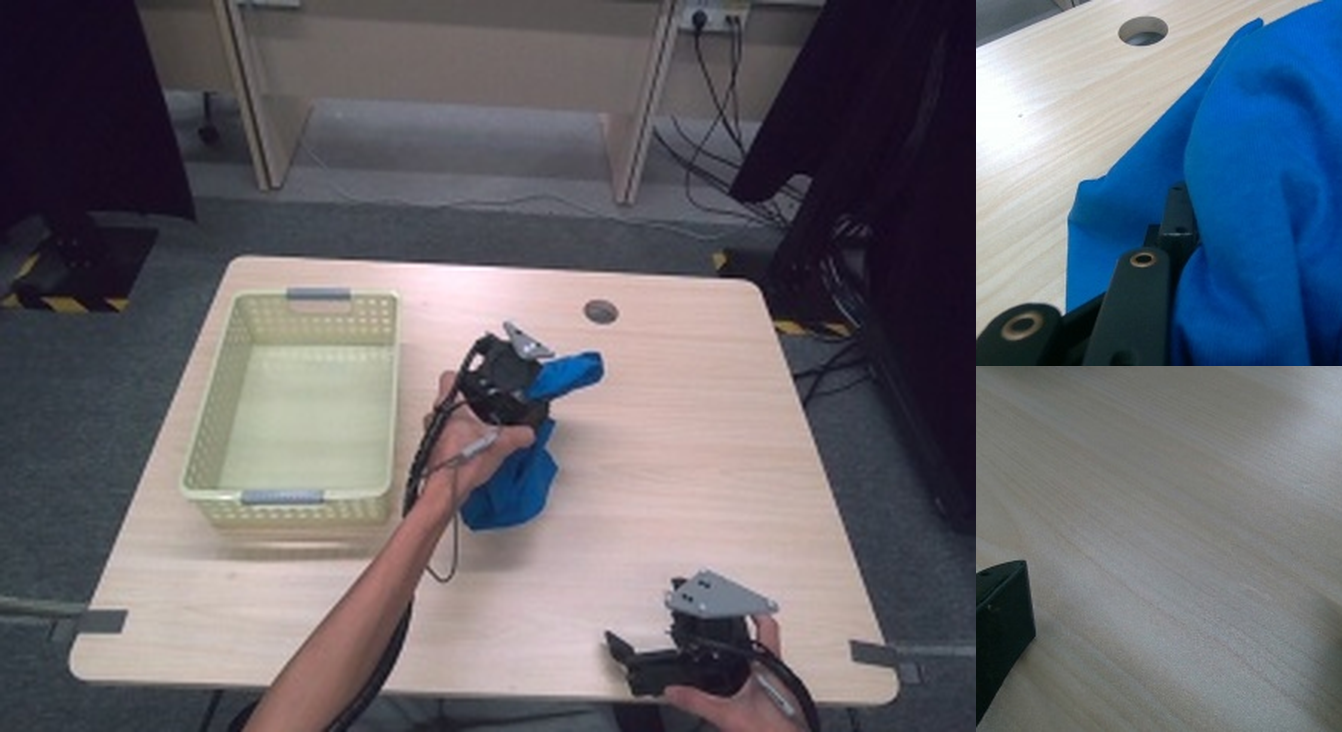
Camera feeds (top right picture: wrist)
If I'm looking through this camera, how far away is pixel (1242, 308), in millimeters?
Somewhere near 63 mm.
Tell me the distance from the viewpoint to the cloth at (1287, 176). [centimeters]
About 6.8 cm.
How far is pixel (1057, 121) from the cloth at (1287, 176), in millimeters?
~241 mm
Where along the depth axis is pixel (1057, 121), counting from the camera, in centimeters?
It's 27.8 cm away.
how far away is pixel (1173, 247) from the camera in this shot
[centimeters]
It's roughly 8.8 cm from the lens.
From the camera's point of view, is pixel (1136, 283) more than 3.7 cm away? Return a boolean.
True
